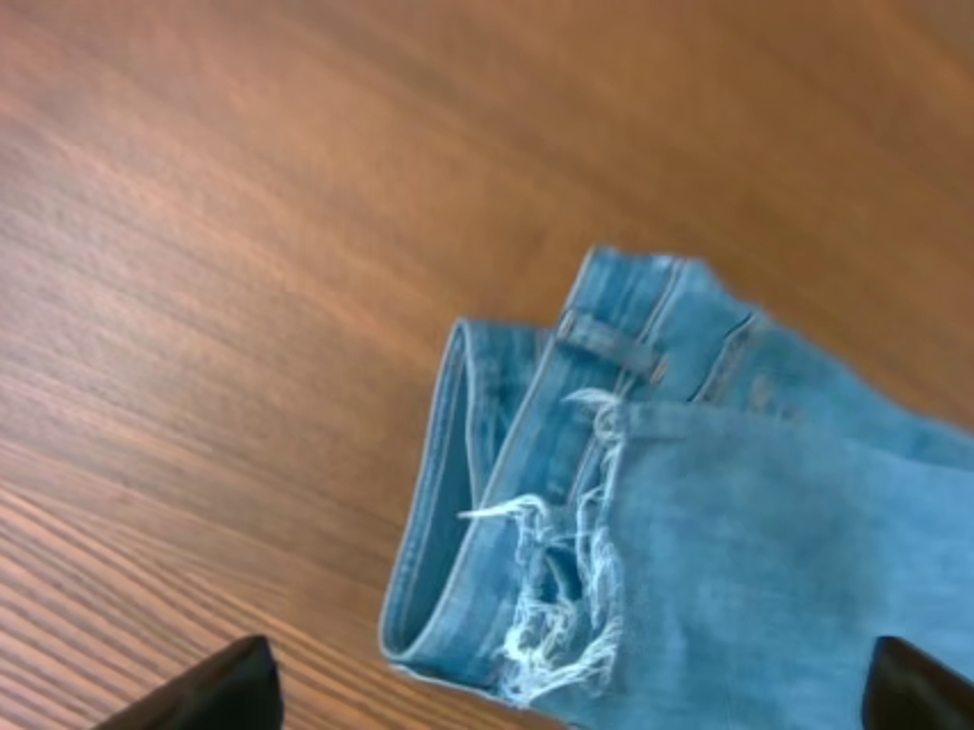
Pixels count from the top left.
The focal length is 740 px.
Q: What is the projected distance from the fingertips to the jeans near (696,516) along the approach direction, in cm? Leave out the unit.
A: 20.7
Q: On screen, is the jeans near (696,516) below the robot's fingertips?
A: no
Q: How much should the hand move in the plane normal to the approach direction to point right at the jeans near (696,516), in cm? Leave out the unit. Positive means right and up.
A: [5.2, -11.6]
